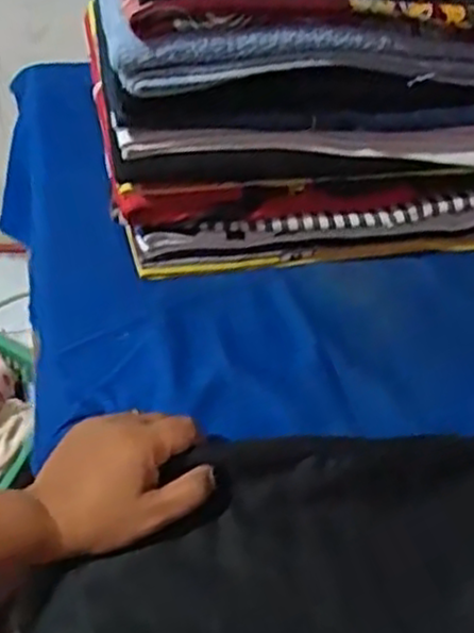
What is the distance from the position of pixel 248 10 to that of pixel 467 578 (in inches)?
14.54

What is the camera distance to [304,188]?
1.910ft

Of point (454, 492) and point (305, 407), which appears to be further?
point (305, 407)

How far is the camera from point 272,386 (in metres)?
0.555

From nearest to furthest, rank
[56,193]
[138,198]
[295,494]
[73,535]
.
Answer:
[73,535] → [295,494] → [138,198] → [56,193]

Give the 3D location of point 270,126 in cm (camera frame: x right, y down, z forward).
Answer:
(2.3, -13.1, 52.4)

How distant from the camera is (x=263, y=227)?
0.597 metres

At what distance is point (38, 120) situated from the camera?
733 millimetres

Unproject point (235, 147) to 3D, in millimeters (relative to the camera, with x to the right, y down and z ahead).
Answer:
(-1, -119, 534)

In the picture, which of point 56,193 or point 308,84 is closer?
point 308,84

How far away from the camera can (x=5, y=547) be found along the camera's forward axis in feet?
1.339

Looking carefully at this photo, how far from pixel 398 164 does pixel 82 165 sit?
0.281 m

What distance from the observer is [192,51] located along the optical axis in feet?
1.519

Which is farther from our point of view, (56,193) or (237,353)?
(56,193)

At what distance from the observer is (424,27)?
1.595ft

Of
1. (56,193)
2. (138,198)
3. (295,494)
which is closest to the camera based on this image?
(295,494)

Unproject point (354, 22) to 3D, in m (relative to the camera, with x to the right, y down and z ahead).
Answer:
(0.072, -0.180, 0.470)

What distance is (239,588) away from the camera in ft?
1.477

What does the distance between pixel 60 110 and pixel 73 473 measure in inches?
15.79

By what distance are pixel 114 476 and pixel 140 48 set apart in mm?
258

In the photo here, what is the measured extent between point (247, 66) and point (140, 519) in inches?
11.38

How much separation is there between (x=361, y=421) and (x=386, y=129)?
0.216 m

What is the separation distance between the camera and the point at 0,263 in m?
1.690
